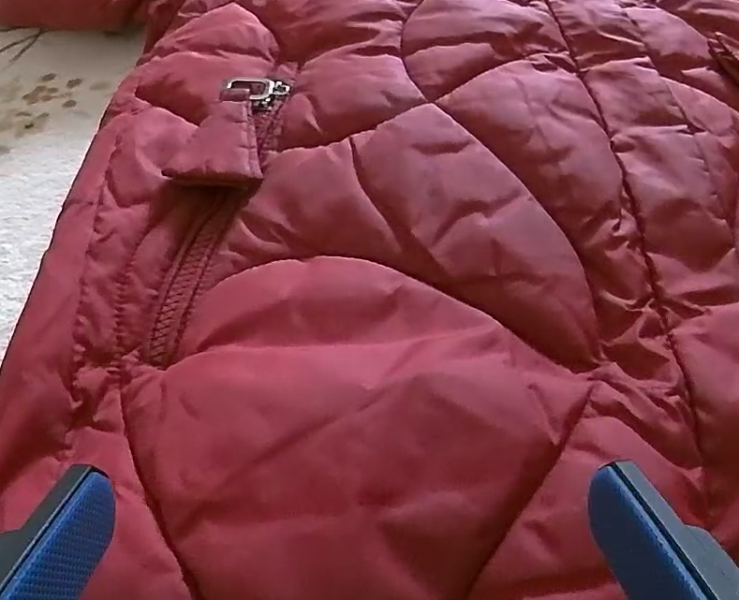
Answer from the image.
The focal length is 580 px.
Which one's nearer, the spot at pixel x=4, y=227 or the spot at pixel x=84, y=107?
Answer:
the spot at pixel x=4, y=227
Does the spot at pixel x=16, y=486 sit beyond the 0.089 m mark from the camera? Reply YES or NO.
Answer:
YES
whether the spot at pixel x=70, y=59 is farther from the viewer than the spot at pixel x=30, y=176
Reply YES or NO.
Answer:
YES
